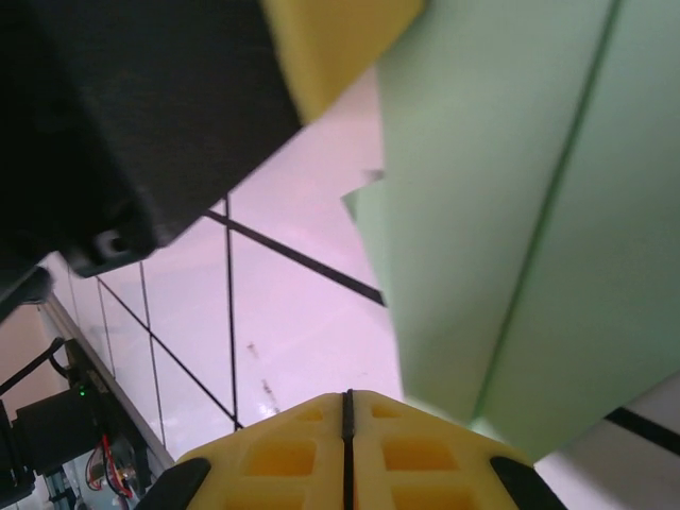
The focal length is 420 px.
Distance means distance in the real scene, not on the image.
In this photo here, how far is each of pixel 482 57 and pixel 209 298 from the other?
15.0 centimetres

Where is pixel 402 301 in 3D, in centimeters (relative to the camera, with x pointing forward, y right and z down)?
(10.8, 1.6, 1.1)

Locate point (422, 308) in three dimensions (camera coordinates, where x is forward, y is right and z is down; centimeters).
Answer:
(10.4, 2.1, 1.2)

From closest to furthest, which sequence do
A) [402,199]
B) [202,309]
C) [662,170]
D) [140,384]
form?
[662,170] → [402,199] → [202,309] → [140,384]

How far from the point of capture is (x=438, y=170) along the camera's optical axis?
92 mm

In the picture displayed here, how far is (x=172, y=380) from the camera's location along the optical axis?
0.836 feet

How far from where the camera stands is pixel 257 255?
15.2 centimetres

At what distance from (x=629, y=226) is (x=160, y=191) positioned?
0.257 ft

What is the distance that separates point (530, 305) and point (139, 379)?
0.30 metres

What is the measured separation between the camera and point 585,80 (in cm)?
6.8

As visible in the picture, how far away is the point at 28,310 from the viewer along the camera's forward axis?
618 millimetres

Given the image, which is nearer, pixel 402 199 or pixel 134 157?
pixel 134 157

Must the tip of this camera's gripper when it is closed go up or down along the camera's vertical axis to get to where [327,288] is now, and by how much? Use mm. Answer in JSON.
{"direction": "up", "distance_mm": 26}

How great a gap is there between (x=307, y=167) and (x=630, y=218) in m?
0.08

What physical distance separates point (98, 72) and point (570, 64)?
0.244 ft

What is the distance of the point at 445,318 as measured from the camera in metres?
0.10

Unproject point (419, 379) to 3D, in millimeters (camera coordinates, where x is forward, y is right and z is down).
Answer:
(111, 21, 32)

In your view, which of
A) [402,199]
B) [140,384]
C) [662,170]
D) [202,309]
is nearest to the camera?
[662,170]

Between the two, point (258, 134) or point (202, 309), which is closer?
point (258, 134)

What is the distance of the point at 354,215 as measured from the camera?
11.3 centimetres

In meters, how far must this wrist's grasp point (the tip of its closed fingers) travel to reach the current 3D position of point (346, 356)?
0.04

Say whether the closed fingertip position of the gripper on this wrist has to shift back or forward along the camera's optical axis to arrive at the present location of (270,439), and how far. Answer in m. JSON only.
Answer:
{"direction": "back", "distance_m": 0.023}

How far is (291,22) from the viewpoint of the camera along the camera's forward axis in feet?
0.20

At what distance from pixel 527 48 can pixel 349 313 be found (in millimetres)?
80

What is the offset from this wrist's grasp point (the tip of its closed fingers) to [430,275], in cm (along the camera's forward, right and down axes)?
(0.7, 2.0, -3.1)

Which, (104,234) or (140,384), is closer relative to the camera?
(104,234)

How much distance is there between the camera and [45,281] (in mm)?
90
